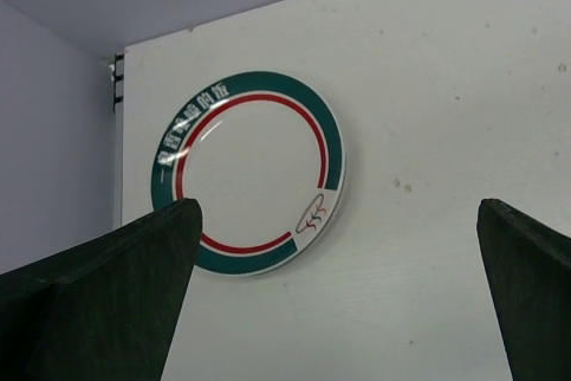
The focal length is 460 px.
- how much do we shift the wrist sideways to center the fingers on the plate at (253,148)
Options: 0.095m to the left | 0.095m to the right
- 0.095m to the left
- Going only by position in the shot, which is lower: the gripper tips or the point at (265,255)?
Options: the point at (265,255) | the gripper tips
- the point at (265,255)
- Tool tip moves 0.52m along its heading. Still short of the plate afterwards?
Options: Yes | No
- No
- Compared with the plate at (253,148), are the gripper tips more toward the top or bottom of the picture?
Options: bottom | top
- bottom
